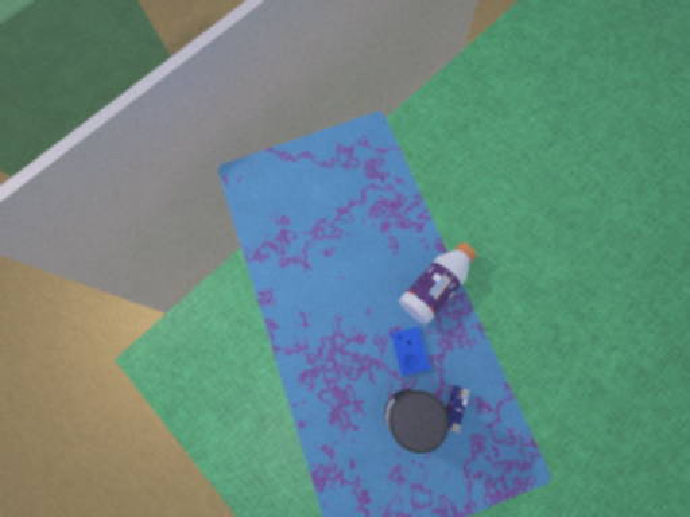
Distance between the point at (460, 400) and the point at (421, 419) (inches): 4.6
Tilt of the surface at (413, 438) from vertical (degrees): 90
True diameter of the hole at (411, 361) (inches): 0.8
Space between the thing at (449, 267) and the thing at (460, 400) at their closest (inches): 3.5
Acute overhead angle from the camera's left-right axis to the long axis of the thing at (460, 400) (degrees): 70
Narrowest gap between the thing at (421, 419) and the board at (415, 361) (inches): 0.7
